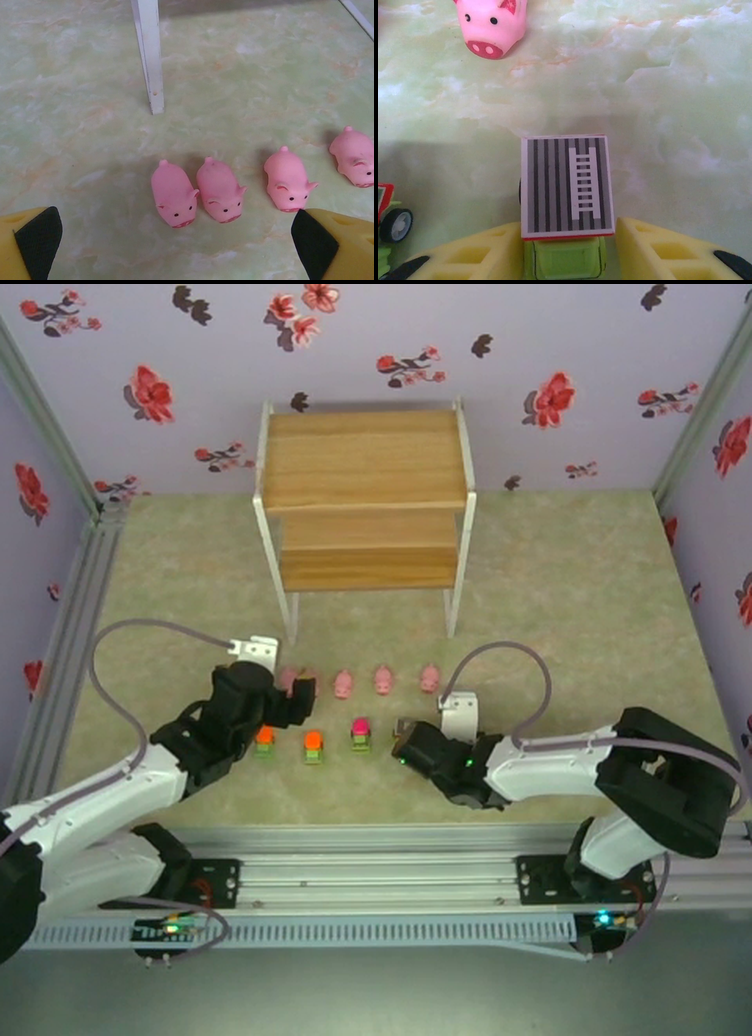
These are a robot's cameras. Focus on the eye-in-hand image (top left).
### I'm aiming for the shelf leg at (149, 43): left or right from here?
Left.

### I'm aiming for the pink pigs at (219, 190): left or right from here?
Right.

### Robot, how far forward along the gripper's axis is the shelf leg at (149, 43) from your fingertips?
10.6 cm.

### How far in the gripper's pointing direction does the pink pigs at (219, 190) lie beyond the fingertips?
6.9 cm.

